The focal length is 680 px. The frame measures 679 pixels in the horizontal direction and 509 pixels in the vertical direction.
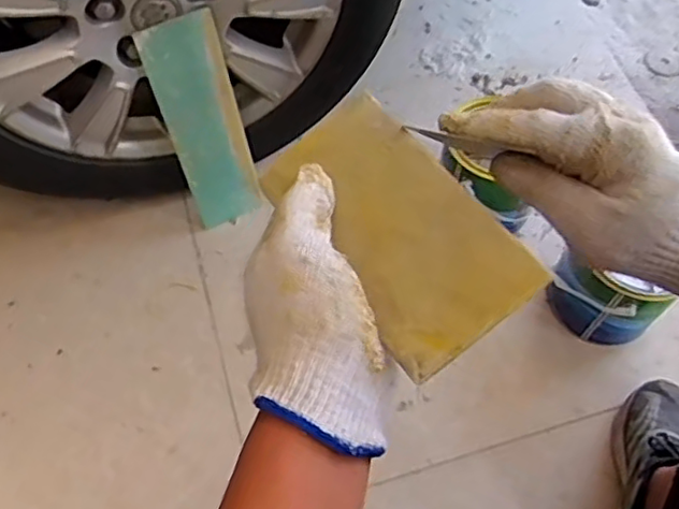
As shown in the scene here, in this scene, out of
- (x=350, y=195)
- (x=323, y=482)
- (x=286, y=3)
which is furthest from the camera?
(x=286, y=3)

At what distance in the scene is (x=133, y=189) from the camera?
1.035 m

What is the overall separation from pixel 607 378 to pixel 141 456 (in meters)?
0.640

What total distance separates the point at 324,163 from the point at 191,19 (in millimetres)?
519

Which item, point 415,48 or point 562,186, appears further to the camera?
point 415,48

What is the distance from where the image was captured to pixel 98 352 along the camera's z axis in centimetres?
94.7

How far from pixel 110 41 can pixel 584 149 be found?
0.633m

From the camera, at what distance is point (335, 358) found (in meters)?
0.323

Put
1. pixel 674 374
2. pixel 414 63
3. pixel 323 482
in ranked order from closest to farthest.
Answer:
pixel 323 482 → pixel 674 374 → pixel 414 63

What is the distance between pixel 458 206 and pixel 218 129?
0.642 m

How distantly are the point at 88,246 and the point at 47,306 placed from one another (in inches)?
4.14

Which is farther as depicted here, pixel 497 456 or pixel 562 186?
pixel 497 456

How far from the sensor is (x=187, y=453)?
2.872ft

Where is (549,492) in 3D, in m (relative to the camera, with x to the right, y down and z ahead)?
(0.270, 0.306, 0.875)

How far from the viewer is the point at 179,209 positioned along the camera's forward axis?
3.457ft

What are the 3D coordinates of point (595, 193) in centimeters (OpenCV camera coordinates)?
(14.6, -3.5, 38.7)

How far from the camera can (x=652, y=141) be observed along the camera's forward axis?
14.94 inches

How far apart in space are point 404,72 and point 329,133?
35.15 inches

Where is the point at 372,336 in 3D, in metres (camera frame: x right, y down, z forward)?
(0.016, 0.041, 0.339)

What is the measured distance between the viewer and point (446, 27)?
1.301 meters

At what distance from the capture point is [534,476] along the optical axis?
883 mm

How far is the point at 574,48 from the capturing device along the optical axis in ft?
4.341

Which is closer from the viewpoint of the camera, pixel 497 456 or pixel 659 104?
pixel 497 456
